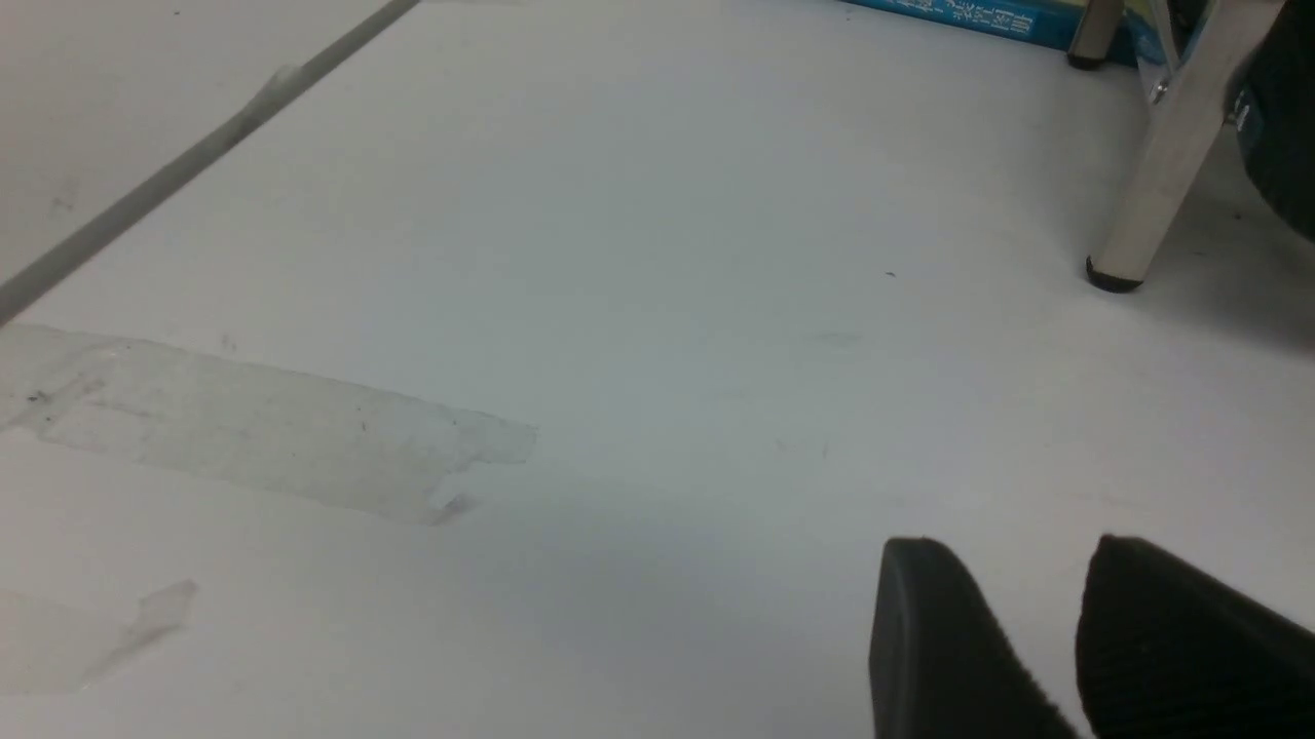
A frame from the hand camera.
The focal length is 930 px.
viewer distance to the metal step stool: 327 millimeters
